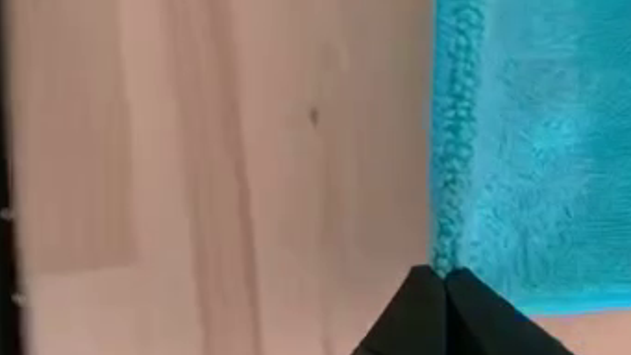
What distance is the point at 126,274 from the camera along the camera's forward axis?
0.254 m

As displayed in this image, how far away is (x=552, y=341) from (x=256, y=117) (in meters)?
0.194

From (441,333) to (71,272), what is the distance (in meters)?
0.216

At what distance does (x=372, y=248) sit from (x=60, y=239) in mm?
128

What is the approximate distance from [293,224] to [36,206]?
106mm

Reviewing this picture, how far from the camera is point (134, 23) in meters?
0.262

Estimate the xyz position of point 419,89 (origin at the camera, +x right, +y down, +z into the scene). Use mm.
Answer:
(43, -36, 244)

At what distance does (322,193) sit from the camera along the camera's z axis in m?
0.246

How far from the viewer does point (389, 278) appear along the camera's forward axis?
0.787 feet

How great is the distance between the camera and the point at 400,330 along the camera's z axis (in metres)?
0.076

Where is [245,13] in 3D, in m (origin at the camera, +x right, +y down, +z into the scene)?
(-0.028, -0.068, 0.256)

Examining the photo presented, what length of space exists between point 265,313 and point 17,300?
0.335 feet

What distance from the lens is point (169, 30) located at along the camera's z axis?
26.0 centimetres

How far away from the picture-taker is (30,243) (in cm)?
26.0

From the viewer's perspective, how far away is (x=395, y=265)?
0.240 metres

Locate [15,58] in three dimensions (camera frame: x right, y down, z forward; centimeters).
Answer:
(-12.3, -4.9, 26.8)

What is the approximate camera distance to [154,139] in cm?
25.7
